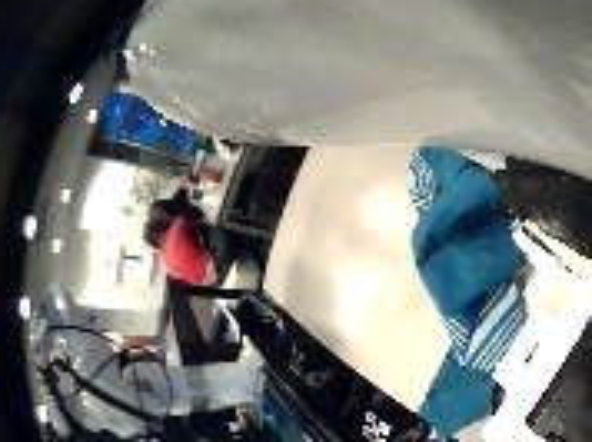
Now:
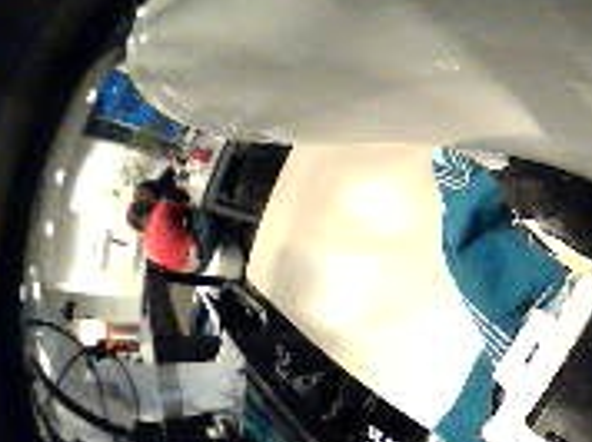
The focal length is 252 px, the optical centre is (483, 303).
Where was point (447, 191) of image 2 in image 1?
[425, 212]
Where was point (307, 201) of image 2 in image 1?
[315, 220]
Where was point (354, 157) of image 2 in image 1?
[353, 182]
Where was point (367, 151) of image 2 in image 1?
[363, 176]
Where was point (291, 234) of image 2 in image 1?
[303, 247]
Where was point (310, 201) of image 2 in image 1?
[318, 220]
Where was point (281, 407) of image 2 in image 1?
[293, 396]
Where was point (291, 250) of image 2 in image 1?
[302, 264]
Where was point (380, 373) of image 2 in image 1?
[380, 367]
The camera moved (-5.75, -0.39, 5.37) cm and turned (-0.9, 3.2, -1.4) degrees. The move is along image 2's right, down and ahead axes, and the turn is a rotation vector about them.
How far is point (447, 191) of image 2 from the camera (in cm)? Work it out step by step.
In image 1: (425, 212)
Lens distortion: too large to triangulate
Depth by eye ≈ 29.5 cm
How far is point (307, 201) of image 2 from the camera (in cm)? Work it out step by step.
In image 1: (315, 220)
Lens distortion: too large to triangulate
Depth by eye ≈ 40.1 cm
